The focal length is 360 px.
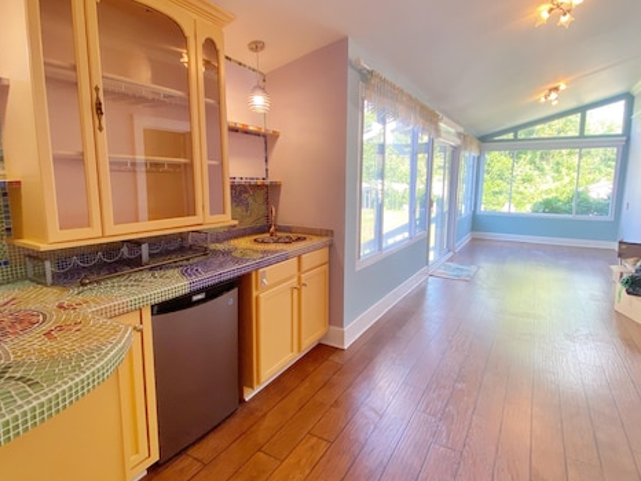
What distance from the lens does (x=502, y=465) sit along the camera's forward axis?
1660mm

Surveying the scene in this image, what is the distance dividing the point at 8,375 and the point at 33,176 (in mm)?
852

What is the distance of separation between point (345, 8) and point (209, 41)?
2.75 ft

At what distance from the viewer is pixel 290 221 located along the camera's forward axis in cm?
293

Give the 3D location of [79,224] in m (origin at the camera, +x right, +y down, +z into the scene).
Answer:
(-0.98, -0.07, 1.54)

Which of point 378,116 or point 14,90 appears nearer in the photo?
point 14,90

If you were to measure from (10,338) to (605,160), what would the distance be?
851cm

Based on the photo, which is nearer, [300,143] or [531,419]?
[531,419]

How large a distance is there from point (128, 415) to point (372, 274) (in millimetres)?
2157

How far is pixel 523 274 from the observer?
4911mm

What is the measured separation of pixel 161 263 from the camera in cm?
192

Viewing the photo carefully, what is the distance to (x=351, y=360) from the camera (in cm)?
265

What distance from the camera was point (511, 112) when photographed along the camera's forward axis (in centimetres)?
592

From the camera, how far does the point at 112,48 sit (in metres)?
1.67

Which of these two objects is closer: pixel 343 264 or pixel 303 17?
pixel 303 17

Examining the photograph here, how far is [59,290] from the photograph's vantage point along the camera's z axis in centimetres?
154

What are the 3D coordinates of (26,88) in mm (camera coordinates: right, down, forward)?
(-1069, -561, 1380)

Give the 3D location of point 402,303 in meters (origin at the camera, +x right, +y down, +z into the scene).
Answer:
(0.90, 0.67, 3.85)

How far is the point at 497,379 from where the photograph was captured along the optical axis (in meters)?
2.35

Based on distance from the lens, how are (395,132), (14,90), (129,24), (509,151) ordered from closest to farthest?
(14,90)
(129,24)
(395,132)
(509,151)

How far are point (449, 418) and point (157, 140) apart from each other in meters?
2.20

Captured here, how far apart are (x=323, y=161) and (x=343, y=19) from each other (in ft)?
3.03

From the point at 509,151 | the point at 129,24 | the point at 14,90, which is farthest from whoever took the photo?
the point at 509,151
